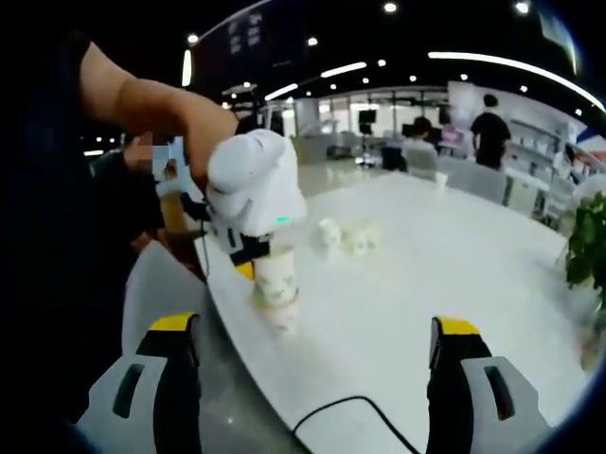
**Please tell me the depth of the spot at column 180, row 116 as seen from the camera. Use centimetres.**
Estimated at 16.7cm.

**The spot at column 208, row 114 is how far from the camera, in centimetres?**
About 17.8cm from the camera.

**How far apart are the spot at column 224, row 121 and the spot at column 180, row 116 in real space, point to point, in centimetres?**
Somewhere around 5.7cm.

**Range to the spot at column 224, row 121, in centimetres?**
Somewhere near 18.9cm.

**Distance of the spot at column 221, row 118 from the lens, in centimetres?**
Looks like 18.6cm.

